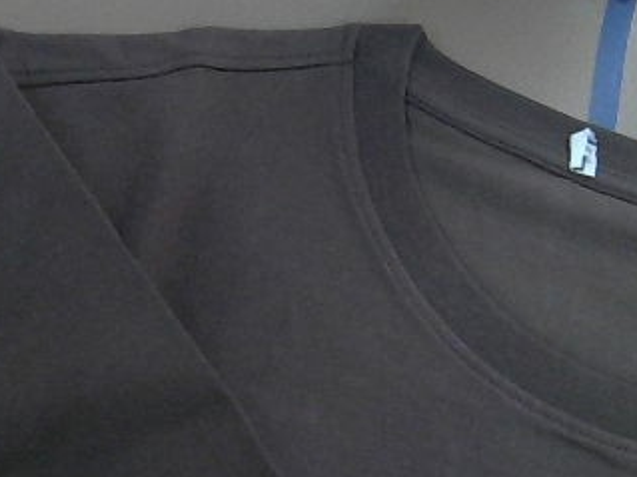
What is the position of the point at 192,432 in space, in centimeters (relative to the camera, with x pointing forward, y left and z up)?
(23.1, 3.2, -4.9)

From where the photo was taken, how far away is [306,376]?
0.26 metres

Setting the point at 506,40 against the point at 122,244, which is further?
the point at 506,40

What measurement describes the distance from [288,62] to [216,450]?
12.5 cm

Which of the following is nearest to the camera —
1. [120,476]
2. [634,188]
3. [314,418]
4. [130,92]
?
[120,476]

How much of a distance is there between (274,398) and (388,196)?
72 millimetres

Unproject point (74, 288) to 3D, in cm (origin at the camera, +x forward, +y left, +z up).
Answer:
(24.4, 6.5, -1.3)

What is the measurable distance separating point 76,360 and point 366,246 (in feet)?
0.30

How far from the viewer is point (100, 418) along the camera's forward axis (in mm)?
228

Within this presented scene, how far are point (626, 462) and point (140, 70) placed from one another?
0.593ft

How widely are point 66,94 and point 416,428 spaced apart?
13.8 cm

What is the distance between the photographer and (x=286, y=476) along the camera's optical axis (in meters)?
0.24

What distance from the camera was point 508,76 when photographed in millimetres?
312

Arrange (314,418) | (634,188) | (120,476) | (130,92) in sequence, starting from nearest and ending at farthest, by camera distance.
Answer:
(120,476) → (314,418) → (130,92) → (634,188)

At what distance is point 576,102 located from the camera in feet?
1.04

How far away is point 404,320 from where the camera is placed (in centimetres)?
27.0

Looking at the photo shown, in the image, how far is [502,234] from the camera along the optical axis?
0.951 ft

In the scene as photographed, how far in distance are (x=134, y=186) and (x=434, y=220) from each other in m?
0.09

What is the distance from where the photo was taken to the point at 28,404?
226mm

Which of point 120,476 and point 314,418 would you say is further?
point 314,418

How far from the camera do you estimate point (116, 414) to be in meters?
0.23

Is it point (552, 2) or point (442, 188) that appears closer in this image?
point (442, 188)

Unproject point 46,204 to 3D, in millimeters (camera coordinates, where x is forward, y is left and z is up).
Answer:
(251, 75, 9)
